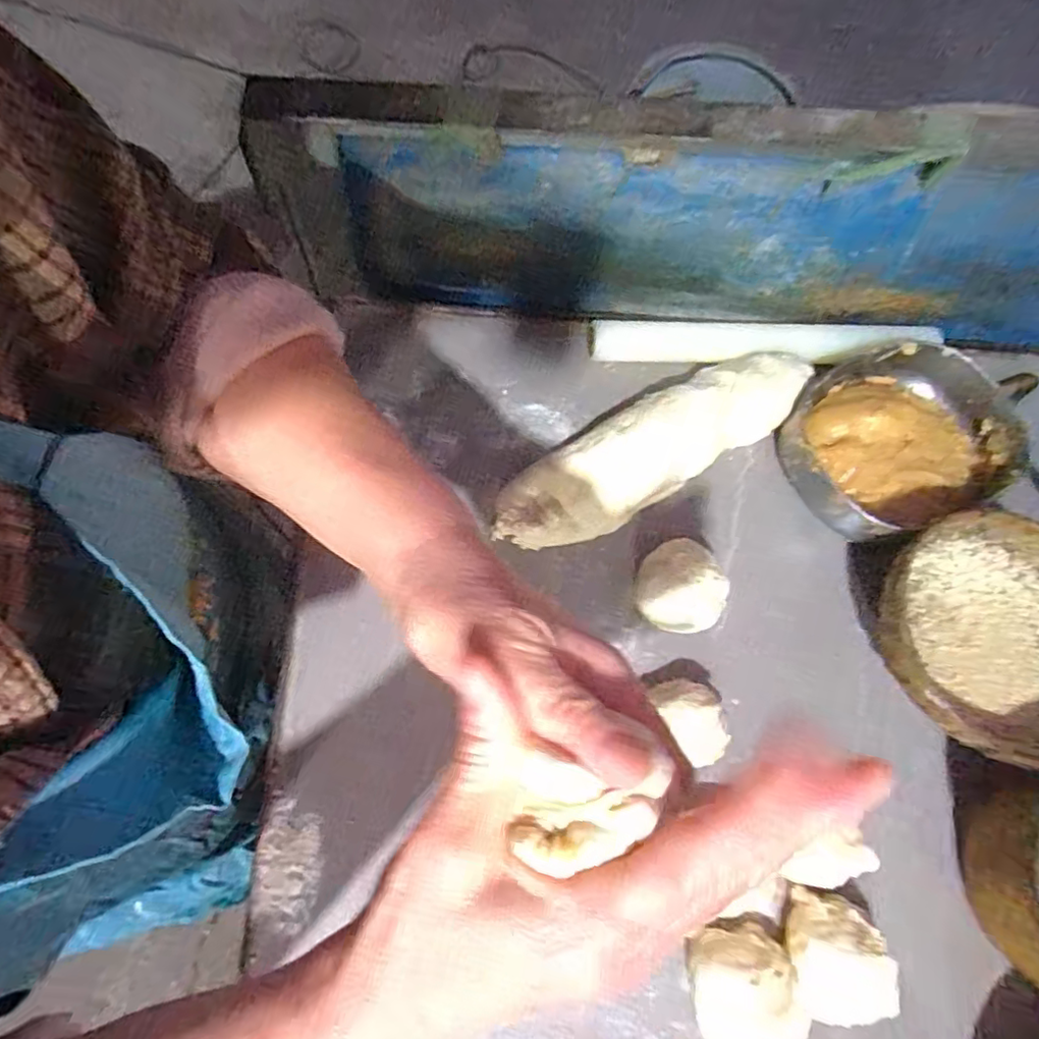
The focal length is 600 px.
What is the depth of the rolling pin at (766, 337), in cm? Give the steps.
Endpoints: (590, 337), (943, 344)
Actual size ≈ 28.3 cm
Size in the image = √((943 − 590)² + (344 − 337)²) = 353 px
Distance from the camera = focal length × actual size / size in the image = 600 × 28.3 / 353 = 48.1 cm
